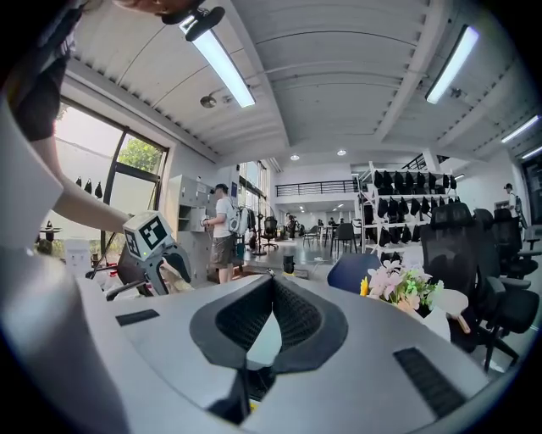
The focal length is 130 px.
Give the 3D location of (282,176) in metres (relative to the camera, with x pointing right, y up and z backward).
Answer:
(0.430, 1.495, -5.237)

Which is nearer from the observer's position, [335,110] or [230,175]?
[335,110]

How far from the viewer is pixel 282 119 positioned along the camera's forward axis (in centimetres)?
180.3

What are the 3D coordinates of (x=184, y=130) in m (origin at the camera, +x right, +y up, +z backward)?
(-1.773, 1.659, -2.015)

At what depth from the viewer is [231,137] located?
2.486m

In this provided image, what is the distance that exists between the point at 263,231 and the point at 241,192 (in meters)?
1.673

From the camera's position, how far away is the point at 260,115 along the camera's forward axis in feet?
6.290

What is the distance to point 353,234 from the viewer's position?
2806 millimetres

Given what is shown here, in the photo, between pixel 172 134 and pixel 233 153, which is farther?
pixel 233 153

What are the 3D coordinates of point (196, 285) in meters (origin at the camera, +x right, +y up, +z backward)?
(-1.345, -1.289, -1.888)

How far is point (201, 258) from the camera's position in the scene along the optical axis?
6.986 ft

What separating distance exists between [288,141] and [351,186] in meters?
3.576

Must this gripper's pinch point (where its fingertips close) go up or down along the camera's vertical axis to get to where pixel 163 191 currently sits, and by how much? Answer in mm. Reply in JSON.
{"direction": "up", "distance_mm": 422}

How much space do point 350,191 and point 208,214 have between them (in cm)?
488.5

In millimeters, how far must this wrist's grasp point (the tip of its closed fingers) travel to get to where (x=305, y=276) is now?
2298

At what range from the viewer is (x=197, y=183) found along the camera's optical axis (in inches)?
84.12

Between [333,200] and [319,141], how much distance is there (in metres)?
2.818

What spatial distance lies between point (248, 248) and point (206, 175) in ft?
8.519

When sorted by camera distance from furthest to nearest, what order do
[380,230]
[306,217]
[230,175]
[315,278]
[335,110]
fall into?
1. [306,217]
2. [230,175]
3. [315,278]
4. [335,110]
5. [380,230]

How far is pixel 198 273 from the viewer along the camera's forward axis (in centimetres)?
199.2

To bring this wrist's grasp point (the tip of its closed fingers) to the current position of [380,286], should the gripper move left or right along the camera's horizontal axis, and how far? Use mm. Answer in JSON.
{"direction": "right", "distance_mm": 314}

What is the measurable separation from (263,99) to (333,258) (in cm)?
331.1

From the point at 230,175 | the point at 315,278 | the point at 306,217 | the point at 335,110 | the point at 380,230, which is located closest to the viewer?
the point at 380,230

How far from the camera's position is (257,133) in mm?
2399

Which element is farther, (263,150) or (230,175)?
(230,175)

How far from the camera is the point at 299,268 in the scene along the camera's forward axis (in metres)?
2.352

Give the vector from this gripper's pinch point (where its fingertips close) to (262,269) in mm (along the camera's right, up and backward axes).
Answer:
(-195, -1089, -2334)
